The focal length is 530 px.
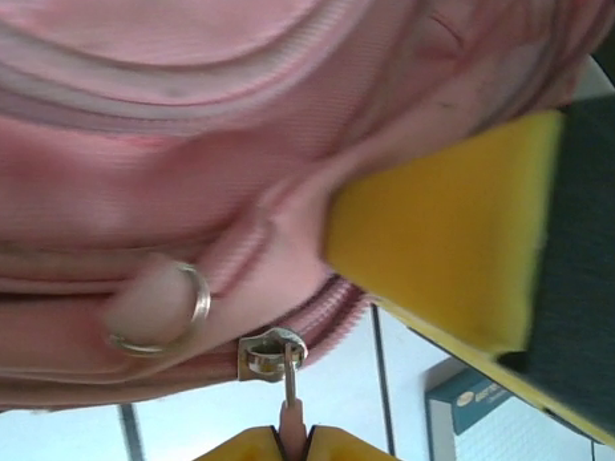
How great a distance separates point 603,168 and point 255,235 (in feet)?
0.17

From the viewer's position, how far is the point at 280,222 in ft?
0.30

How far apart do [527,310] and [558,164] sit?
20 mm

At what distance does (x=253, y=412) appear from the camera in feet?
0.51

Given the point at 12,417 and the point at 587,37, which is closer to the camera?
the point at 12,417

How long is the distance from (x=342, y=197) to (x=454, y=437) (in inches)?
6.19

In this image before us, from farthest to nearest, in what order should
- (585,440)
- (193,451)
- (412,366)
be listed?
(585,440) → (412,366) → (193,451)

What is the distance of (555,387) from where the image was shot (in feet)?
0.21

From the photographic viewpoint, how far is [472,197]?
76 mm

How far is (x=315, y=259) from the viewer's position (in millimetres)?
98

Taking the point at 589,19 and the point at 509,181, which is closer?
the point at 509,181

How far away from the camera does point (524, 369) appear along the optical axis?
6.7cm

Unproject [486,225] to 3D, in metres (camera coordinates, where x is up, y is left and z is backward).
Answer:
(0.001, -0.024, -0.073)

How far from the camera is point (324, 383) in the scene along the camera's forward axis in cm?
17.8

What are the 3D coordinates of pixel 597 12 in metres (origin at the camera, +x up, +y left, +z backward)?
(0.062, -0.083, -0.158)

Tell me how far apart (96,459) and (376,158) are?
3.87 inches

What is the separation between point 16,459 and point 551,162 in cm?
12.1

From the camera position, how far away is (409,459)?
21.0 centimetres

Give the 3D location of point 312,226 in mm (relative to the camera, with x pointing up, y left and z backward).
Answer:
(1, -1, -95)

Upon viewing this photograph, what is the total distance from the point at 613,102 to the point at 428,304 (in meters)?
0.04

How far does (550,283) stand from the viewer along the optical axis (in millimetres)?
67

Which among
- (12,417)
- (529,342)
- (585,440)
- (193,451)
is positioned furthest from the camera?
(585,440)

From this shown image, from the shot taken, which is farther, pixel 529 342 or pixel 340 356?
pixel 340 356
